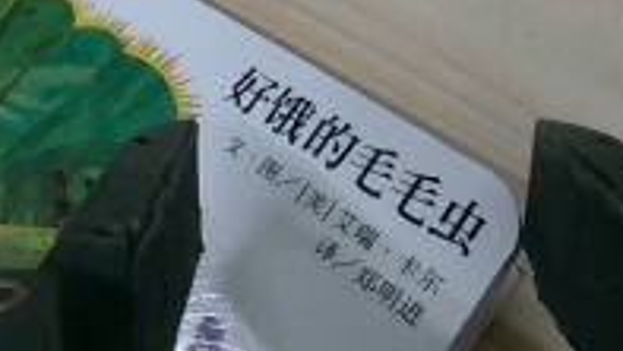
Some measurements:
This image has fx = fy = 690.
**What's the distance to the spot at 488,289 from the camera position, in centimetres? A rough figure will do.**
Approximately 13 cm.

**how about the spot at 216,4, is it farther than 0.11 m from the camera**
Yes

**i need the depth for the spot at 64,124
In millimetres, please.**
Approximately 161 mm.

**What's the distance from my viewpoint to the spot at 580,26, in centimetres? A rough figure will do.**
Roughly 14 cm from the viewpoint.

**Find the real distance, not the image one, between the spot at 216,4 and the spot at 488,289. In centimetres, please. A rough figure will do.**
Best guess: 9 cm.

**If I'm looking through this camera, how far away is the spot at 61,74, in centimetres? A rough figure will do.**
Close to 16 cm.

